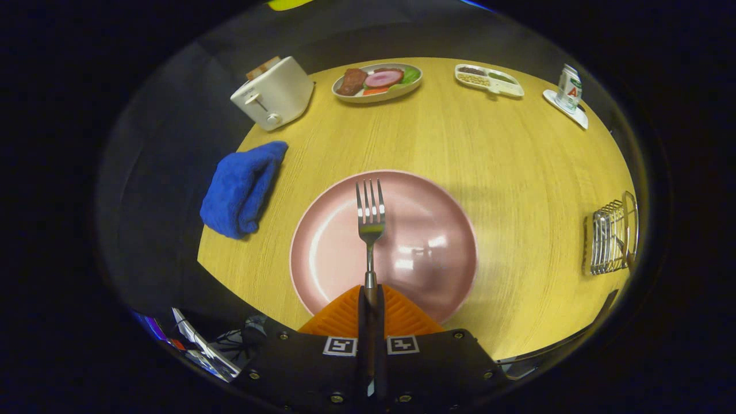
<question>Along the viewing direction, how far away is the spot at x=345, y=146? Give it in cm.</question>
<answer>28.9 cm</answer>
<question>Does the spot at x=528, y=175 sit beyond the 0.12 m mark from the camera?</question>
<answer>yes</answer>
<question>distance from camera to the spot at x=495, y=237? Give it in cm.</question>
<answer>18.0 cm</answer>
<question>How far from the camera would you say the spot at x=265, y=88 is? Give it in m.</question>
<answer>0.246 m</answer>
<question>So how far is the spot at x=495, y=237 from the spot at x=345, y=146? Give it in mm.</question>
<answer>266 mm</answer>
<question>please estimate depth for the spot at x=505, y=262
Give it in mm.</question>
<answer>167 mm</answer>
